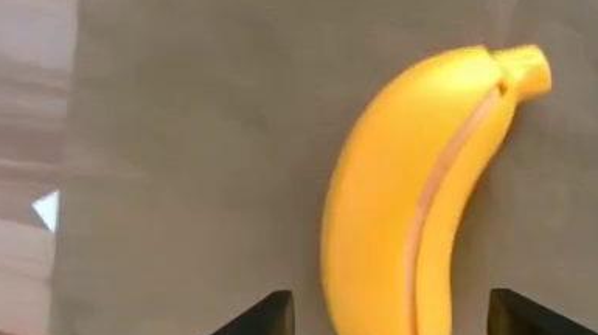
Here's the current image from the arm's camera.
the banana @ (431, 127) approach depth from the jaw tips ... 0.026 m
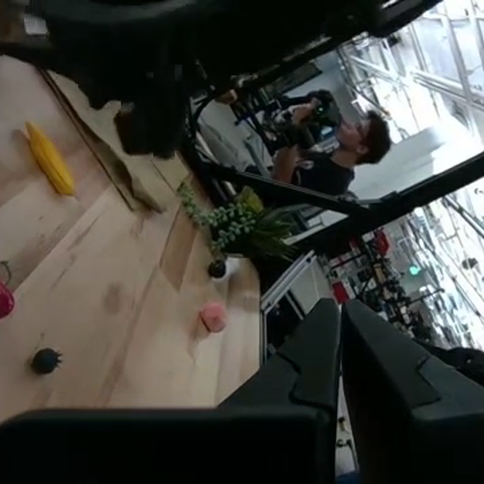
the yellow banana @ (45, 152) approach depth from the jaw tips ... 0.261 m
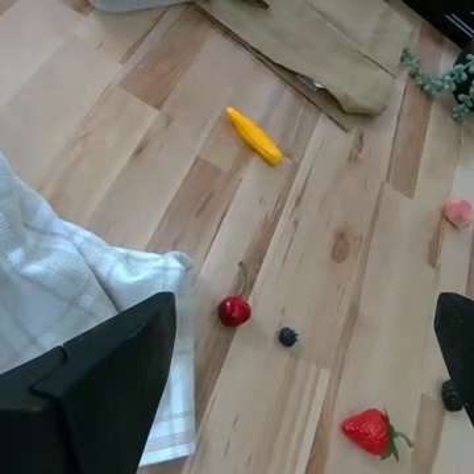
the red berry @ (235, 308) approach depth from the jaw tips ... 0.178 m
